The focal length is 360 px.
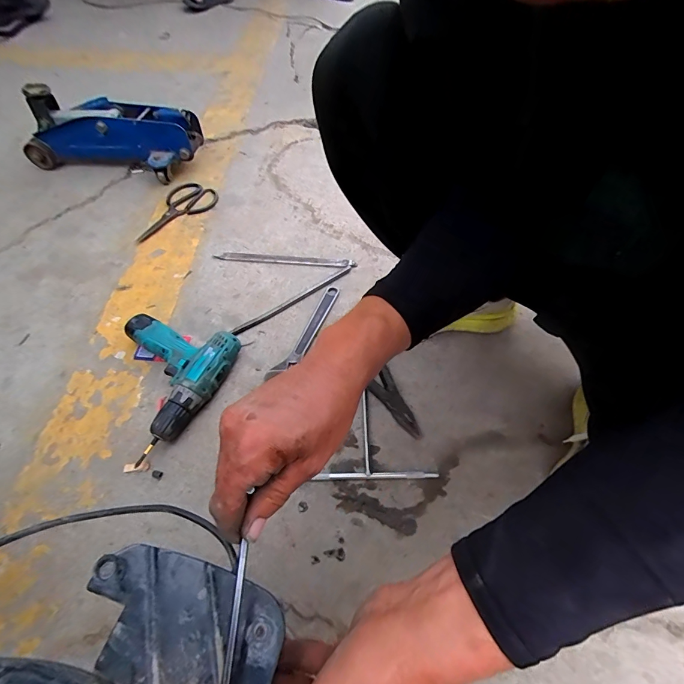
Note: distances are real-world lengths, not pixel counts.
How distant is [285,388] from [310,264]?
0.535 m

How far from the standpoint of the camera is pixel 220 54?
1.332m

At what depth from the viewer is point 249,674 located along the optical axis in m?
0.218

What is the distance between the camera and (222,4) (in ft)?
5.208

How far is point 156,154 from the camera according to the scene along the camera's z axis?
2.759 ft

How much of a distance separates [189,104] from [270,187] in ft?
1.839

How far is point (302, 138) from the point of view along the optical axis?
1.037 meters

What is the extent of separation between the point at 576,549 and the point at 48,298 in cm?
83.2

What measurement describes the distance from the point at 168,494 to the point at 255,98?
116.6 cm

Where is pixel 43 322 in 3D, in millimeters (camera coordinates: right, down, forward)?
(-521, -34, 637)

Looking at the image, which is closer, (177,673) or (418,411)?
(177,673)

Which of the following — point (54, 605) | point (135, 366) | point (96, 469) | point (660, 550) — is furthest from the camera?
point (135, 366)

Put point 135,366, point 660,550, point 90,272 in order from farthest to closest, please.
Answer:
point 90,272 > point 135,366 > point 660,550

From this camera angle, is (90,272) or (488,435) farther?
(90,272)

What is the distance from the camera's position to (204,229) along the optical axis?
80.3cm

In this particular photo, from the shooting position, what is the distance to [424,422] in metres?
0.552

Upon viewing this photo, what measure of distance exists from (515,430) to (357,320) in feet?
1.328

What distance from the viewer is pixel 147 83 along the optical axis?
1132 mm

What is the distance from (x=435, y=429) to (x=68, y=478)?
0.526 meters

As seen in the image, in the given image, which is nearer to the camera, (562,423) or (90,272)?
(562,423)

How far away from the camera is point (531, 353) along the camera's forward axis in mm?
639

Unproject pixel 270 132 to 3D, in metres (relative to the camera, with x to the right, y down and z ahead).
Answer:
(-0.206, -0.604, 1.049)

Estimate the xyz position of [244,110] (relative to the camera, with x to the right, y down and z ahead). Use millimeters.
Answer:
(-293, -695, 1096)
